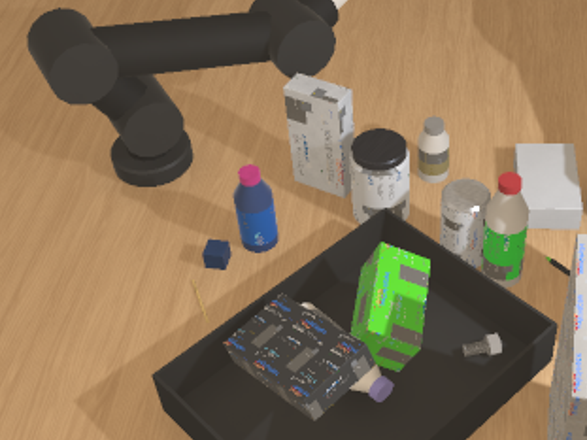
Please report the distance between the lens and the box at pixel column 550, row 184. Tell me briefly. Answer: 1.40 meters from the camera.
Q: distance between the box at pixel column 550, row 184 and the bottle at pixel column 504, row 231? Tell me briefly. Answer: About 0.20 meters apart.
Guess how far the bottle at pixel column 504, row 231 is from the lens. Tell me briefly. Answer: 1.24 meters or so.
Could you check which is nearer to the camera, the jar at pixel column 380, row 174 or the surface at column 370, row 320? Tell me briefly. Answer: The surface at column 370, row 320 is nearer.
